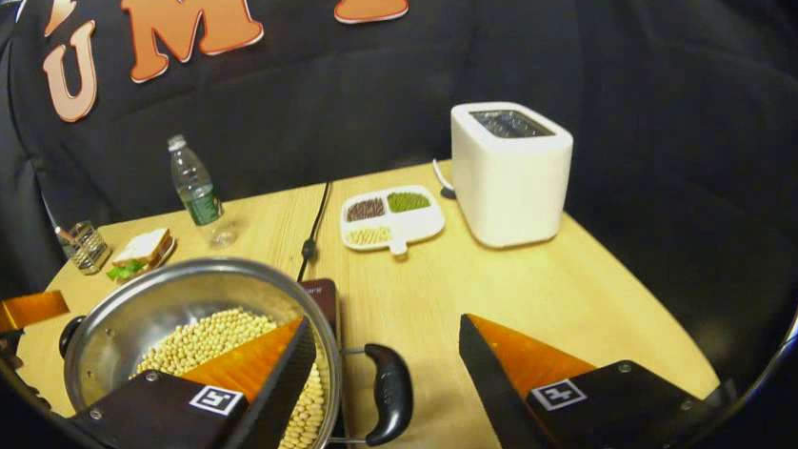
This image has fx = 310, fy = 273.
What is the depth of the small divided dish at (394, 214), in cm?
48.0
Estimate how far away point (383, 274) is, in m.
0.38
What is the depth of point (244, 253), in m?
0.48
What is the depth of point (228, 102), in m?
0.61
